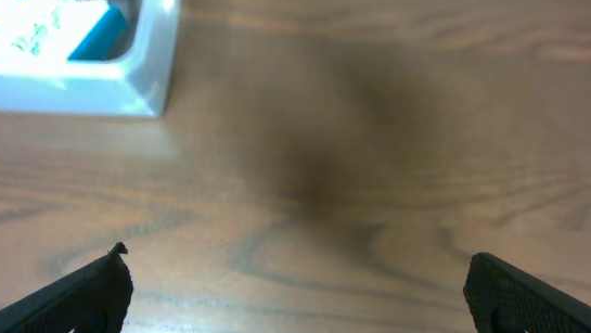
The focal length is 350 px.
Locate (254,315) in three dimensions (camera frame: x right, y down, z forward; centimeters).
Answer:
(-3.1, 11.2, 26.9)

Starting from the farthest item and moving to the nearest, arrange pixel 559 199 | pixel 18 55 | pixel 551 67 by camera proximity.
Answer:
pixel 551 67 > pixel 559 199 > pixel 18 55

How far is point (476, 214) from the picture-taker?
30.7 centimetres

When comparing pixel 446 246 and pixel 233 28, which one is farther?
pixel 233 28

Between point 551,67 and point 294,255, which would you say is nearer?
point 294,255

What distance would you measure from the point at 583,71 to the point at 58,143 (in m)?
0.51

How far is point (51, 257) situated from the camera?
265mm

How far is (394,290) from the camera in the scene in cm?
28.4

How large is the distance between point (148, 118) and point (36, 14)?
4.59 inches

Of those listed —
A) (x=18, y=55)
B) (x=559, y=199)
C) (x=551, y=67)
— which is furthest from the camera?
(x=551, y=67)

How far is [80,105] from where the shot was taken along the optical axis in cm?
27.3

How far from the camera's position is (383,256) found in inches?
11.42

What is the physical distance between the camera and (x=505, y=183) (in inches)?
12.51

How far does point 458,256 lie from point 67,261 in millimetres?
309

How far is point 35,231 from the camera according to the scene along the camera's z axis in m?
0.27

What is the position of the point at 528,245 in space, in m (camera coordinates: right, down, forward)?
(0.201, 0.068, 0.304)

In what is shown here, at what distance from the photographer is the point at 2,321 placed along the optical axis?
0.06 meters

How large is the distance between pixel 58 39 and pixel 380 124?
0.904ft

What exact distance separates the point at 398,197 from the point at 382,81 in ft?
0.37

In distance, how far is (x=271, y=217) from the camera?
0.29 m

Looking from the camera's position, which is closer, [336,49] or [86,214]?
[86,214]

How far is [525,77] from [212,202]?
0.33 m

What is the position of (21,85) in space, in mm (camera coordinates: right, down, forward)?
(-187, -55, 235)
